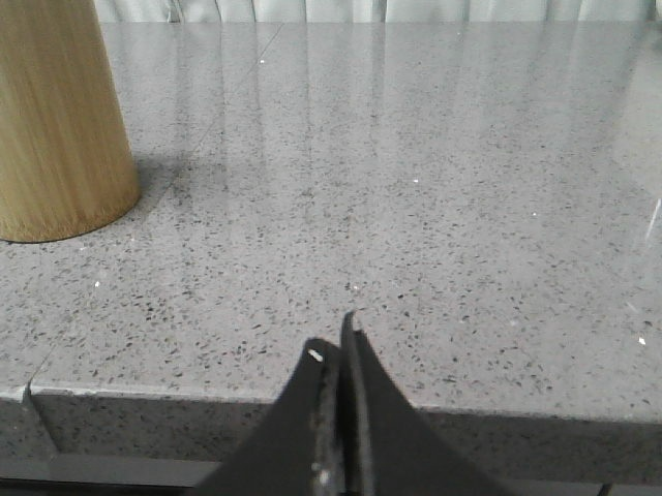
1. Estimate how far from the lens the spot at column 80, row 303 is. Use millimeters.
218 mm
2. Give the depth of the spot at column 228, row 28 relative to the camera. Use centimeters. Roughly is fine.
68 cm
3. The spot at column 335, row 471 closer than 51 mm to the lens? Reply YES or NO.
NO
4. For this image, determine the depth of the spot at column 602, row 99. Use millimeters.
421 mm
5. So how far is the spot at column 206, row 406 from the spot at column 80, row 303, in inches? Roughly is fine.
3 in
